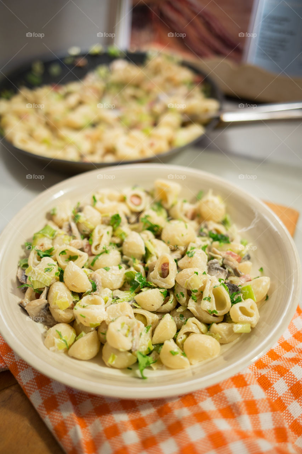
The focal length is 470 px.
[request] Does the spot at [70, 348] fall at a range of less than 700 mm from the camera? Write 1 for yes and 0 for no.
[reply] 1
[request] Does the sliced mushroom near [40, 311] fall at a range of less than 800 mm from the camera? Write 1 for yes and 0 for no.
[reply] 1
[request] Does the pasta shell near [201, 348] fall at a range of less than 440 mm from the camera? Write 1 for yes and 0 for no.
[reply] 1
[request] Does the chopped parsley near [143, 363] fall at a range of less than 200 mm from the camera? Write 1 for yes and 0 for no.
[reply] 0
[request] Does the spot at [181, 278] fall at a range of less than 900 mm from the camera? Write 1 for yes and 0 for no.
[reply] 1
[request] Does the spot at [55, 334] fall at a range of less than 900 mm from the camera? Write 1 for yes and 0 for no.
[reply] 1
